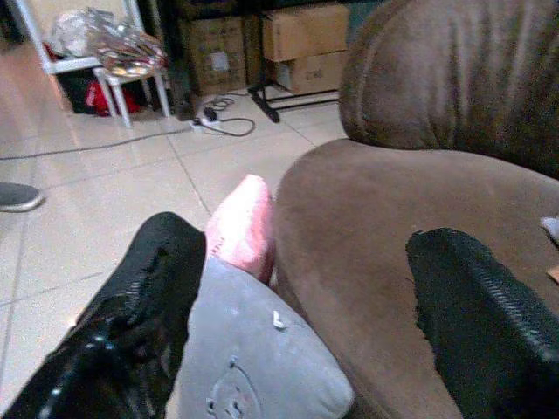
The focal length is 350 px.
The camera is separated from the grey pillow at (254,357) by 398 mm.
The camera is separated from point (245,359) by 404 mm.
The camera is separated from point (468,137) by 705 mm.
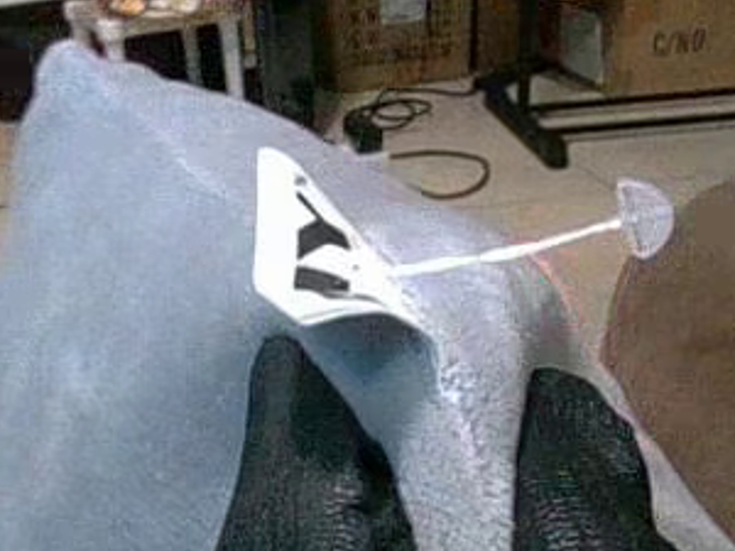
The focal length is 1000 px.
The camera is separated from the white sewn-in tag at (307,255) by 88 mm.
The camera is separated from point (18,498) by 146 mm.
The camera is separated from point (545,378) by 81 mm.
